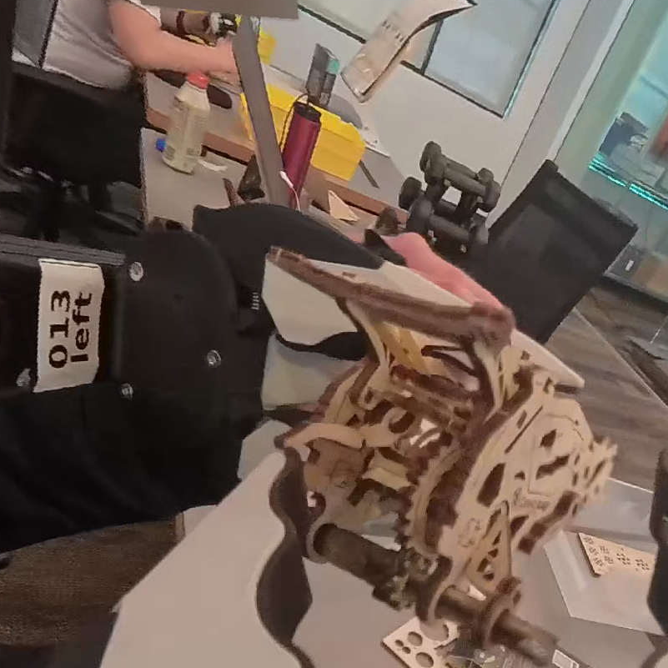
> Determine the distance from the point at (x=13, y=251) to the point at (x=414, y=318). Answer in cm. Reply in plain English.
As the crow flies, the point at (x=13, y=251) to the point at (x=414, y=318) is 12.5 cm.
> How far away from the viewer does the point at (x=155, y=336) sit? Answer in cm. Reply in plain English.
From the look of it, the point at (x=155, y=336) is 24.9 cm from the camera.
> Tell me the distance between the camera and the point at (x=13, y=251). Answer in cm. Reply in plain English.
The point at (x=13, y=251) has a depth from the camera of 22.0 cm.
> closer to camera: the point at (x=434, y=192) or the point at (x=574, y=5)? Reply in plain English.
Weighing the point at (x=434, y=192) against the point at (x=574, y=5) for camera distance, the nearer is the point at (x=434, y=192).
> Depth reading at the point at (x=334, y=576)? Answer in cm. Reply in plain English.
The camera sees the point at (x=334, y=576) at a depth of 68.5 cm.
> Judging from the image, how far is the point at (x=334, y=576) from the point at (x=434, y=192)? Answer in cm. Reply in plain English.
Going straight from the point at (x=334, y=576) to the point at (x=434, y=192) covers 87.5 cm.
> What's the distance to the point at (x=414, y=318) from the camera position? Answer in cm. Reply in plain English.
The camera is separated from the point at (x=414, y=318) by 14.8 cm.
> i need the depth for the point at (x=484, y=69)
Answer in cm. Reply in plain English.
In camera coordinates, the point at (x=484, y=69) has a depth of 543.3 cm.
